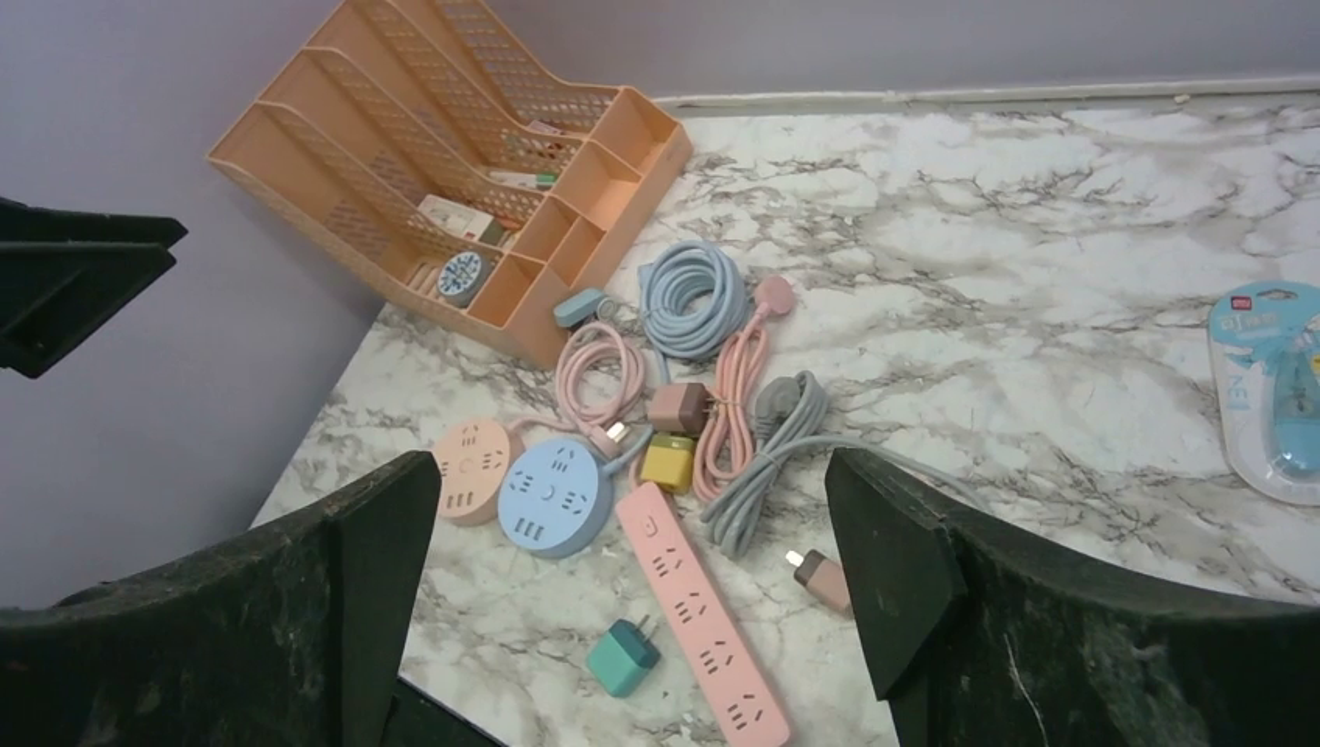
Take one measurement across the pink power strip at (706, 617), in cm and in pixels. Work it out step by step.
Physical size ~ 4.2 cm
Edges: (676, 633), (724, 608)
Size in the image = sqrt((724 - 676)**2 + (633 - 608)**2) = 54 px
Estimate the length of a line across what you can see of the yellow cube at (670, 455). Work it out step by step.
Physical size ~ 4.6 cm
Edges: (663, 487), (676, 435)
Size in the image = sqrt((676 - 663)**2 + (487 - 435)**2) = 54 px
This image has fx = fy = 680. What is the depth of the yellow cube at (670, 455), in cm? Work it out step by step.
Distance = focal length * physical size / size in the image = 680 * 4.6 / 54 = 57.9 cm
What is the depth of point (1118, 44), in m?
0.598
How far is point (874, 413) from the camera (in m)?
0.563
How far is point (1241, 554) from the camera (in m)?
0.421
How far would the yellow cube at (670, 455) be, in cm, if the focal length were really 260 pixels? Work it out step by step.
Distance = focal length * physical size / size in the image = 260 * 4.6 / 54 = 22.1 cm
